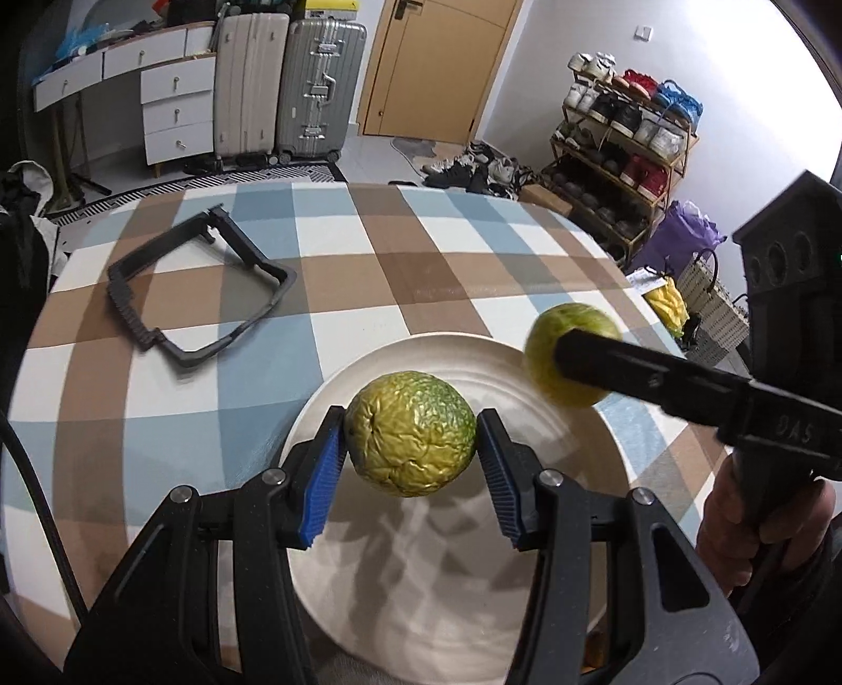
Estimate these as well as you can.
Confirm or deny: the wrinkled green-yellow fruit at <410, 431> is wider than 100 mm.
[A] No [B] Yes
A
